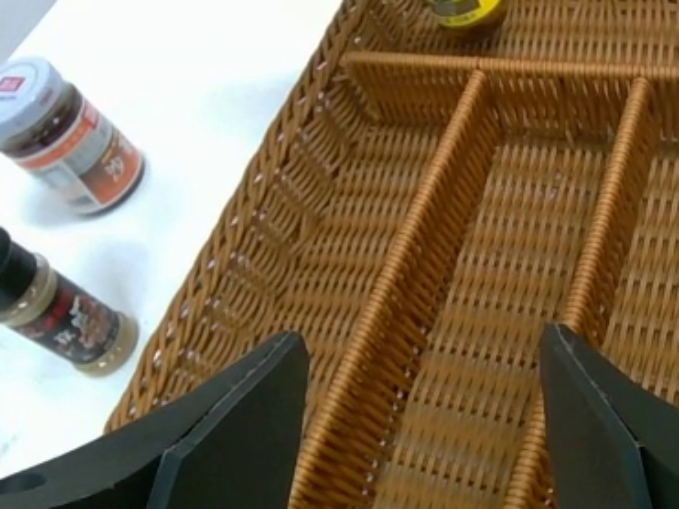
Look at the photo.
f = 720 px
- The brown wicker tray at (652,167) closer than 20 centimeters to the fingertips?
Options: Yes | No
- No
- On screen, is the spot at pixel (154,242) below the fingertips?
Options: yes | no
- no
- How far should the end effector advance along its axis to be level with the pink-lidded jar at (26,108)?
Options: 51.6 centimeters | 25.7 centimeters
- 25.7 centimeters
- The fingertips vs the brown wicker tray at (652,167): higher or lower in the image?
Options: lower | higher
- lower
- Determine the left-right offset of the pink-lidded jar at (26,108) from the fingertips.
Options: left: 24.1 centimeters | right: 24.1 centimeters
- left: 24.1 centimeters
